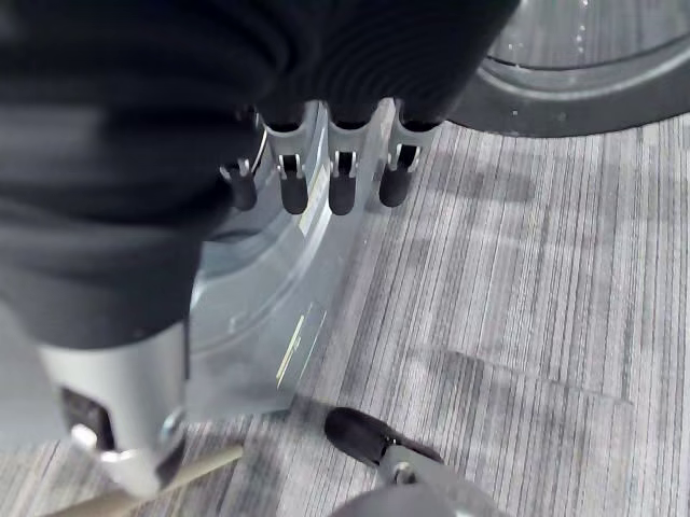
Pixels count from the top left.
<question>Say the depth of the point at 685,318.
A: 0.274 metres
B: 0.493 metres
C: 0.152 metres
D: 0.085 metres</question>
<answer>B: 0.493 metres</answer>
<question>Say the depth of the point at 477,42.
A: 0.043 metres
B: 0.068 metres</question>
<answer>B: 0.068 metres</answer>
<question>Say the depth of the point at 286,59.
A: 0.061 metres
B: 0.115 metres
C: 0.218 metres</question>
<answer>A: 0.061 metres</answer>
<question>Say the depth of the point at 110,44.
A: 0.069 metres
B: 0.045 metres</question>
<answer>B: 0.045 metres</answer>
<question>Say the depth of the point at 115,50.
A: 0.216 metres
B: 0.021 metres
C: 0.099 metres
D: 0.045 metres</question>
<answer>D: 0.045 metres</answer>
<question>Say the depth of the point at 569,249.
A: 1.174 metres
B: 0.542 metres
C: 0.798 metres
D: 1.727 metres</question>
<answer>B: 0.542 metres</answer>
